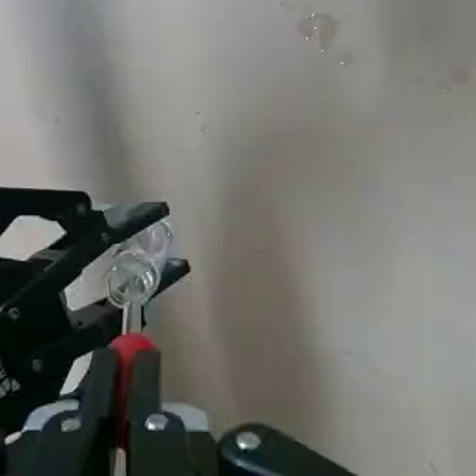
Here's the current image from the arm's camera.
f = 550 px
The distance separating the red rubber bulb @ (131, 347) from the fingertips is 13 millimetres.
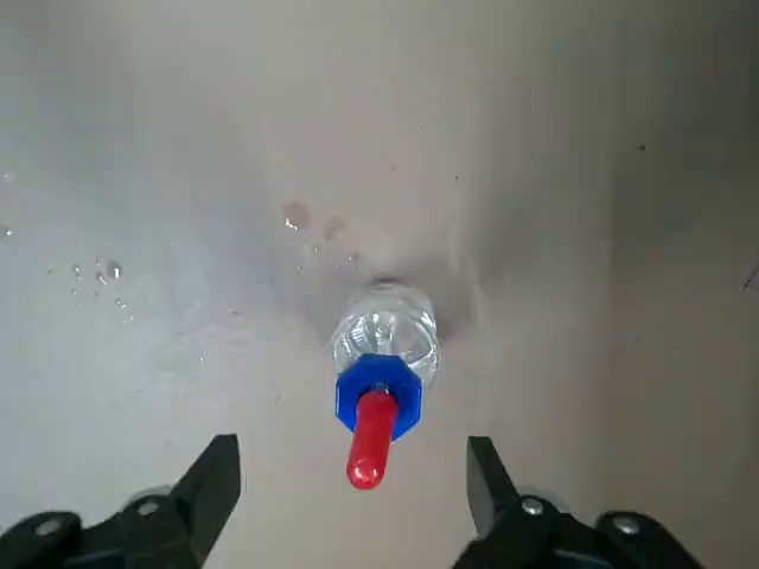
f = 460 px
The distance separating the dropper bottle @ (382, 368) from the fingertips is 36 millimetres.
